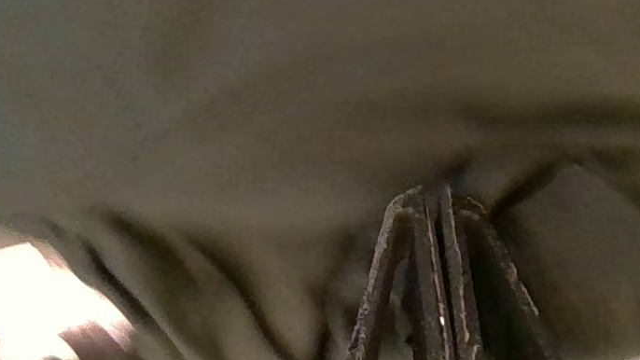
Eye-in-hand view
Question: Can you tell how far the spot at pixel column 205, row 210 is from the camera?
A: 30.6 cm
B: 15.6 cm
Answer: B

Question: Can you tell how far the spot at pixel column 124, row 227 is from the camera?
A: 23.3 cm
B: 16.1 cm
Answer: B

Question: What's the camera's distance to the spot at pixel column 251, row 12?
A: 14.5 cm
B: 9.5 cm
Answer: A

Question: Find the distance between the spot at pixel column 296, row 130 and the camera.
A: 15.0 cm
B: 10.2 cm
C: 22.1 cm
D: 32.6 cm
Answer: A

Question: How far do you reckon the spot at pixel column 296, row 130 is from the spot at pixel column 598, row 17?
A: 5.3 cm
B: 7.9 cm
Answer: B

Question: I'm wondering how far the spot at pixel column 159, row 10 is from the spot at pixel column 79, row 105.
A: 1.5 cm
B: 3.1 cm
Answer: B

Question: From the viewpoint of this shot, is the spot at pixel column 159, row 10 under 10 cm away?
A: No
B: Yes
Answer: A

